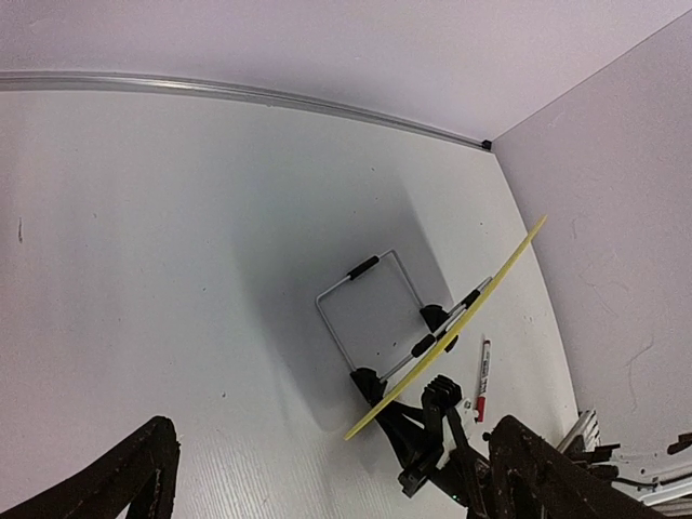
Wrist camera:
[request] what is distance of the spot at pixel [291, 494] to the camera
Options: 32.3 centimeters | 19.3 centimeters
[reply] 32.3 centimeters
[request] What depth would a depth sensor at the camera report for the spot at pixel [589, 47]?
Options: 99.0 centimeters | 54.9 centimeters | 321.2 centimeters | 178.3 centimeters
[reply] 54.9 centimeters
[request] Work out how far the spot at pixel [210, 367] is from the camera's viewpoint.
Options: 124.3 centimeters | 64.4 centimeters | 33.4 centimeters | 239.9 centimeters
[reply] 33.4 centimeters
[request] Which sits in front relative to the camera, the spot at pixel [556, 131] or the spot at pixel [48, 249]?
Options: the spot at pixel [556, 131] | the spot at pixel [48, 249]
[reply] the spot at pixel [48, 249]
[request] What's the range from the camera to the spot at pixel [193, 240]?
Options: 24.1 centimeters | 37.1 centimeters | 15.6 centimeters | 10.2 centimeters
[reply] 37.1 centimeters
